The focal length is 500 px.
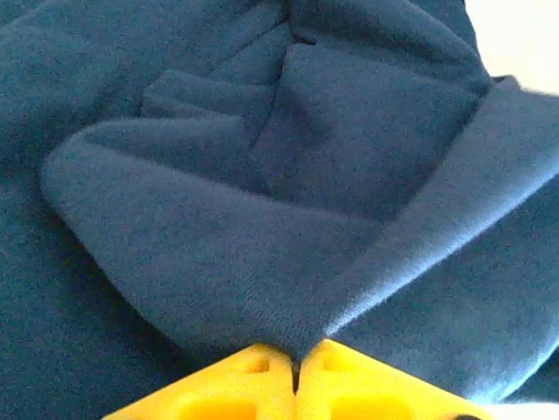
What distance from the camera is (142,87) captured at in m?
0.238

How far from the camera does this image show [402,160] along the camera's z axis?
0.741ft

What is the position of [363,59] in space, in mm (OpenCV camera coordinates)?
(44, -79, 257)

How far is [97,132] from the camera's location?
0.658 feet

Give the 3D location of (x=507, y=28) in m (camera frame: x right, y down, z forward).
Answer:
(0.186, -0.148, 0.397)

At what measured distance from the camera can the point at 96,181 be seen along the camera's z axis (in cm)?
17.7

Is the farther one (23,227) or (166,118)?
(166,118)

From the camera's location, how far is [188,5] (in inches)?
10.25

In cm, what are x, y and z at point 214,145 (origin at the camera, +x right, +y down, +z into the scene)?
(-2.9, -2.9, 22.2)

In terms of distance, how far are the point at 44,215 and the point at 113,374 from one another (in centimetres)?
6.4

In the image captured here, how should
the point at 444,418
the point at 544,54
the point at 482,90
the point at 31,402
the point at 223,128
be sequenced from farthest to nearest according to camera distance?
the point at 544,54
the point at 482,90
the point at 223,128
the point at 31,402
the point at 444,418

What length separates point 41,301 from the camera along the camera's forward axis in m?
0.176

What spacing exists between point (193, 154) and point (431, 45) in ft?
0.450

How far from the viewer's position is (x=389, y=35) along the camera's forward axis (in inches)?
10.07

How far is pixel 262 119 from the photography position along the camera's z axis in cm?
25.0

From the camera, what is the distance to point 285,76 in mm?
255

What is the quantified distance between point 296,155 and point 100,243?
0.109 meters

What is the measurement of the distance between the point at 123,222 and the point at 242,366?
0.094 m

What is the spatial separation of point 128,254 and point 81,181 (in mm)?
44

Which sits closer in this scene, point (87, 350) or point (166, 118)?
point (87, 350)

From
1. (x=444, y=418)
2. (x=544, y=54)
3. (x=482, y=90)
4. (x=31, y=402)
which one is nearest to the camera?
(x=444, y=418)

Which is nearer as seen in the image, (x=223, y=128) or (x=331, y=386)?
(x=331, y=386)

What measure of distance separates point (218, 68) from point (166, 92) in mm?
33
